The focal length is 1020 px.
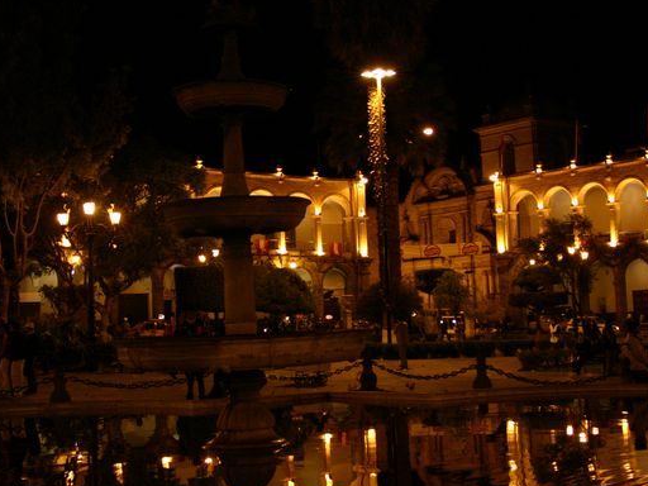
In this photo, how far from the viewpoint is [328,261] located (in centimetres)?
6002

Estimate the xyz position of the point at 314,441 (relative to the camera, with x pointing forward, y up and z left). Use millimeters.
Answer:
(13178, -2526, 120)

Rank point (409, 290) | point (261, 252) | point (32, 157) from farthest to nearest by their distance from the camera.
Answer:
point (261, 252)
point (409, 290)
point (32, 157)

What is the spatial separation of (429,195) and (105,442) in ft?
170

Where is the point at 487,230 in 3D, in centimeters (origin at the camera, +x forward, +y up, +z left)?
(6078, 72, -975)

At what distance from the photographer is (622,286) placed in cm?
5399

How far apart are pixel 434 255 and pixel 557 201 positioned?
8.00m

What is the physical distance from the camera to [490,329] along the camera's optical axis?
37097 millimetres

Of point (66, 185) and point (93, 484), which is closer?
point (93, 484)

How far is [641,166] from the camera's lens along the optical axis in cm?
5388

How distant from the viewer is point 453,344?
29.2 m

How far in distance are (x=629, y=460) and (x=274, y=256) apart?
46.6 metres

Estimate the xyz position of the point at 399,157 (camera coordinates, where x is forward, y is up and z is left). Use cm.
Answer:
(3503, 293, -258)

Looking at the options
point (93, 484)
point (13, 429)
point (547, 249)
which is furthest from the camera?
point (547, 249)

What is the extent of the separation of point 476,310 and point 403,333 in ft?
42.6

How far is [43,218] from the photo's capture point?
3326 cm

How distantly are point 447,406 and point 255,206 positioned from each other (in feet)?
20.0

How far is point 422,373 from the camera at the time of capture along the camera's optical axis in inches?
927

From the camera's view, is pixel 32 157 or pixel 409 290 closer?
pixel 32 157

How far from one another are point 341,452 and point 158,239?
80.8ft

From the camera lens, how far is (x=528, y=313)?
46.3 m

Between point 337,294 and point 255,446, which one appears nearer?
point 255,446

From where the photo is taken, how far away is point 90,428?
1554 cm
